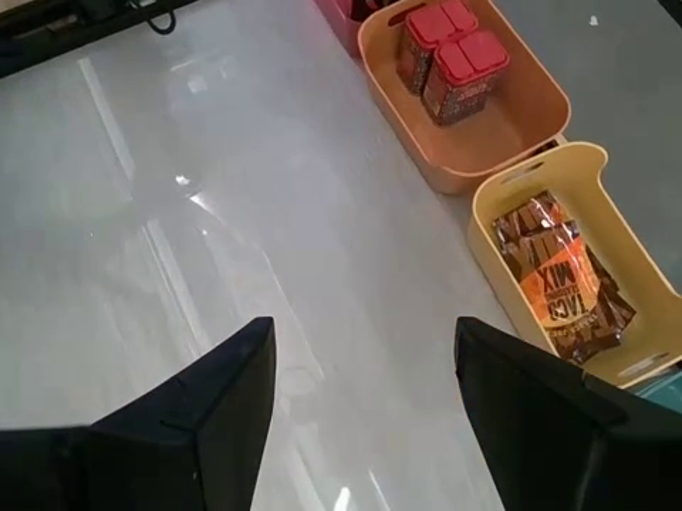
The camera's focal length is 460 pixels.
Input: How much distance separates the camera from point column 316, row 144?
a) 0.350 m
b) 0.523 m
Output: b
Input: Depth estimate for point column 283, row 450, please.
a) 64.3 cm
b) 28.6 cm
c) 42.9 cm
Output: c
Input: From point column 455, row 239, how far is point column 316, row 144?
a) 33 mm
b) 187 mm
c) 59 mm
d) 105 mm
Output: b
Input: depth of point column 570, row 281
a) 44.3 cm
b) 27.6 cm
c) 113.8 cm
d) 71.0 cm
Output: a
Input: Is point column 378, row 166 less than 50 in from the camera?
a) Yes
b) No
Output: a
